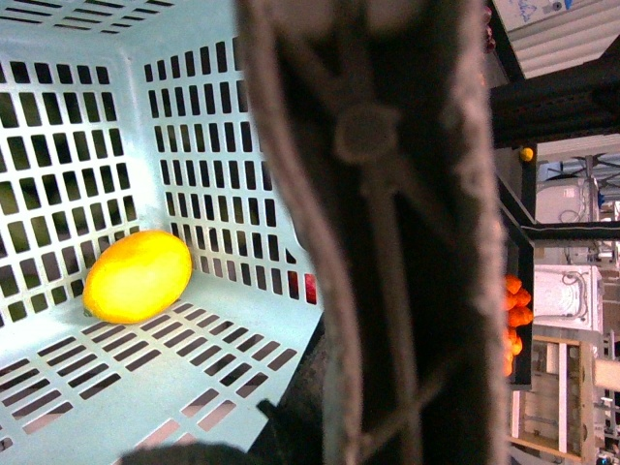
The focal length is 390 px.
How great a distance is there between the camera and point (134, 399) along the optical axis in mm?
235

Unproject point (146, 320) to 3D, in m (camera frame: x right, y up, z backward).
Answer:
(-0.131, -0.066, -0.308)

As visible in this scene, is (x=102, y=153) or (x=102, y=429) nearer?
(x=102, y=429)

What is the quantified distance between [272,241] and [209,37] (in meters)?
0.147

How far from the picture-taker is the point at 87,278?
0.961 ft

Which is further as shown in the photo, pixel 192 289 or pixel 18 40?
pixel 192 289

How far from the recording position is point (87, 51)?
0.278m

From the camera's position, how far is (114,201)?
0.315 metres

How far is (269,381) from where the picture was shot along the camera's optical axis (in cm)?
24.4

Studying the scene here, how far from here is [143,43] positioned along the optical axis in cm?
27.9

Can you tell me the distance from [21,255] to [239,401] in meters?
0.186

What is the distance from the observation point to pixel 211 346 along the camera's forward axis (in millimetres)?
278

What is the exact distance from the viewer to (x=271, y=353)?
267 millimetres

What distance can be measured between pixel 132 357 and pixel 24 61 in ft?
0.685

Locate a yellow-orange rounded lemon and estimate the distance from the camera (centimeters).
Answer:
(138, 275), 29.6 centimeters

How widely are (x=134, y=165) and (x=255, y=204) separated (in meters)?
0.117

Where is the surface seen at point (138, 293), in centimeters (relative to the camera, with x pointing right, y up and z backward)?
(-13.2, -4.3, -29.6)
